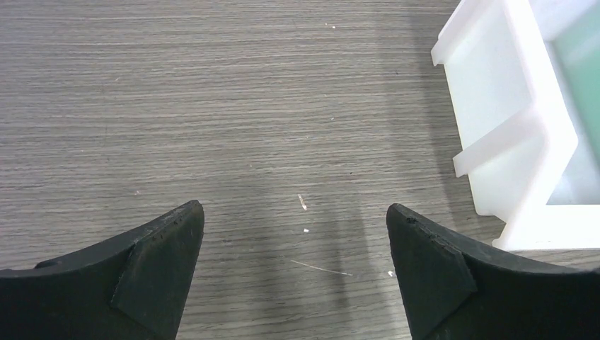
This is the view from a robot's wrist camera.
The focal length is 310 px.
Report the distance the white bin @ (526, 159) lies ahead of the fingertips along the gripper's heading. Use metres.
Along where the gripper points, the separation between its tips and the white bin @ (526, 159) is 0.019 m.
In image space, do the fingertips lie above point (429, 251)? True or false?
True.
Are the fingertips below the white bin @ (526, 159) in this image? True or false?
True.
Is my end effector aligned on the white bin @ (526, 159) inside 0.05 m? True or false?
False.
